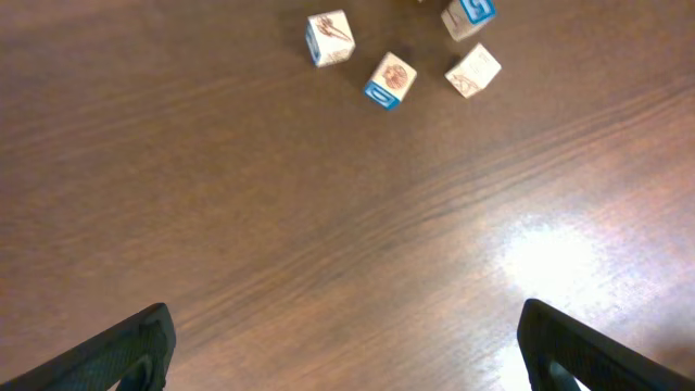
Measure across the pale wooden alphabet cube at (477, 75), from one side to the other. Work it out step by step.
Actual size ≈ 3.1 cm
Edges: (462, 59), (486, 85)
Size in the image = √((486 - 462)² + (85 - 59)²) = 35 px
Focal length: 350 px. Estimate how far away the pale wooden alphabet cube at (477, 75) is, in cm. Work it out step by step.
Distance = focal length · actual size / size in the image = 350 · 3.1 / 35 = 31.0 cm
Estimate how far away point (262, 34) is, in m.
0.303
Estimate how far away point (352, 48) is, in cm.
29.4
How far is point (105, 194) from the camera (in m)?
0.269
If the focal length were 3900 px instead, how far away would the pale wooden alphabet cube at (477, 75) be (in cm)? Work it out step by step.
Distance = focal length · actual size / size in the image = 3900 · 3.1 / 35 = 345.4 cm
